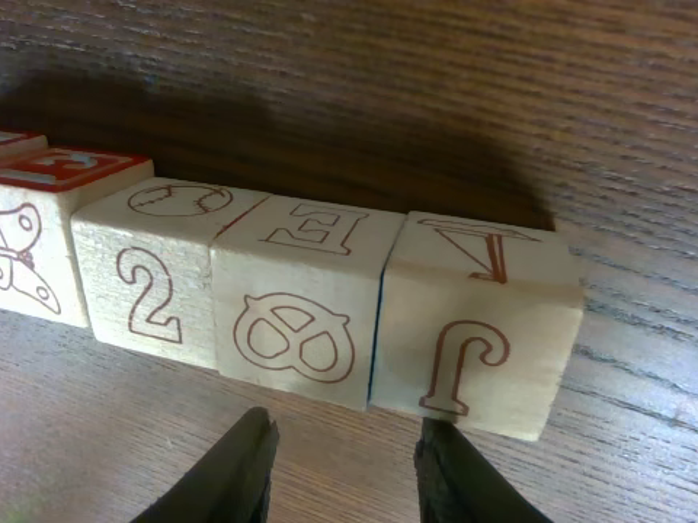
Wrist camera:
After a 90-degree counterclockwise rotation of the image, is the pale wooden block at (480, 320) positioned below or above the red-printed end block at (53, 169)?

above

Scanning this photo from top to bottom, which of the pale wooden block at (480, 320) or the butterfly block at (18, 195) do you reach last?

the pale wooden block

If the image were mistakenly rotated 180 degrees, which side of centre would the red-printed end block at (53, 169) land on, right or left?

right

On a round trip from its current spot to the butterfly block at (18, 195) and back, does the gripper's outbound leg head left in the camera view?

yes

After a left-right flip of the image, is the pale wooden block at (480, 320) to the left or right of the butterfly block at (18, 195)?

left

